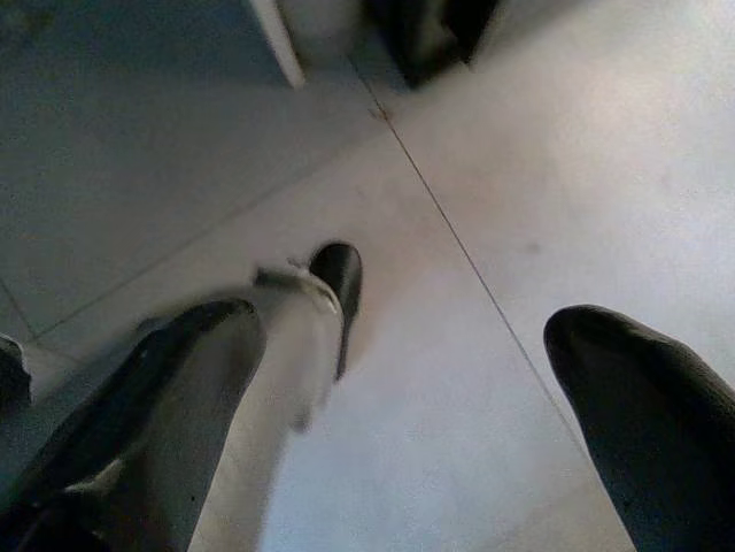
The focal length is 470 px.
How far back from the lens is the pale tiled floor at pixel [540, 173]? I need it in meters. 0.606 meters
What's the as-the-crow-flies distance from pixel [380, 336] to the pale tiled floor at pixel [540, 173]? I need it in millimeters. 299 millimeters
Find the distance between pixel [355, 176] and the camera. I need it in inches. 24.3 inches
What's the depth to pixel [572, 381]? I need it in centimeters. 9.6 centimeters
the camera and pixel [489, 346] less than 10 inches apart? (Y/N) N
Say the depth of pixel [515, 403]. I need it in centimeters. 61.8 centimeters
